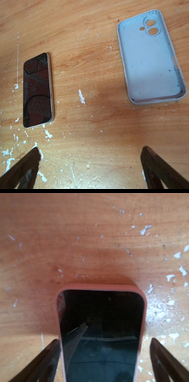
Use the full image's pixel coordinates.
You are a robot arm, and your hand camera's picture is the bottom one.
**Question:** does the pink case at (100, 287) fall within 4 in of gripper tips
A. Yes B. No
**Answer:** A

